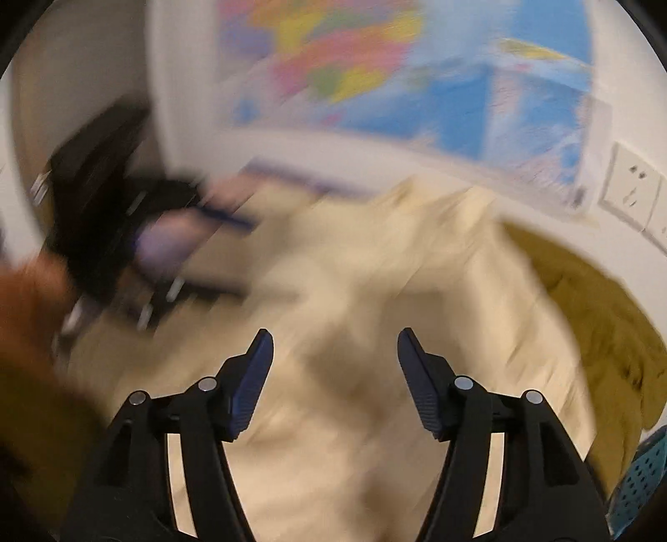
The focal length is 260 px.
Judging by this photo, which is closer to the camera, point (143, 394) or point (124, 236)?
point (143, 394)

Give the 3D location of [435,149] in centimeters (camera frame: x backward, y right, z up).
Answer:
(-34.4, 15.6, 18.8)

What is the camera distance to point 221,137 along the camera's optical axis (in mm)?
750

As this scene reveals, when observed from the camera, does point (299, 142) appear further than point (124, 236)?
Yes

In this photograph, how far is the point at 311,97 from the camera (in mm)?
436

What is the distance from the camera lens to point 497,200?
0.31 metres

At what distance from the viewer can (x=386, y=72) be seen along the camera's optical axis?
1.030 ft

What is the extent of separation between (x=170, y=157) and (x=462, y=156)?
1.53 meters

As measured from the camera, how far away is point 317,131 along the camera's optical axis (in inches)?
18.70

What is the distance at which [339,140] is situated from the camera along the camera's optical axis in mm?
450

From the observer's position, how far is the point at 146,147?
3.410ft

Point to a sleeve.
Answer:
(29, 333)

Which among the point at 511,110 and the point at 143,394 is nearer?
the point at 143,394

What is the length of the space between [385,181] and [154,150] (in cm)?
139.4

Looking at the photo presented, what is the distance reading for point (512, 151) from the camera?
0.26m

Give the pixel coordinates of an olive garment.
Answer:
[604,325]

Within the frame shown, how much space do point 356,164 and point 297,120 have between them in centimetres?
18.2

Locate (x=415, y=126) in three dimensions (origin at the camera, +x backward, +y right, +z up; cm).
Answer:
(-34.5, 12.8, 22.7)

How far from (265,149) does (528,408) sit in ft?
2.36
